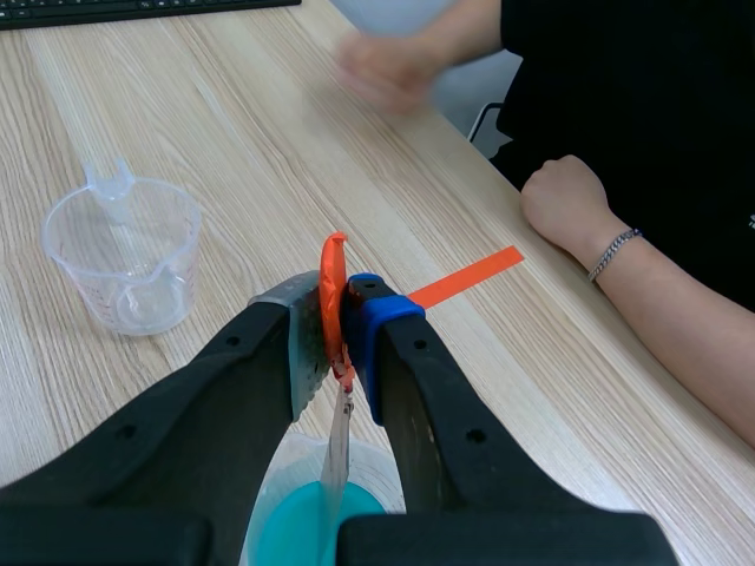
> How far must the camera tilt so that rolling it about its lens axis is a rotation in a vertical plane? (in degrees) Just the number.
55
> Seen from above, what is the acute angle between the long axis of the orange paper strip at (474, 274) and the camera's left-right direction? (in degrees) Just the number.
33
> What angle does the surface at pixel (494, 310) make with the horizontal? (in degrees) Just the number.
0
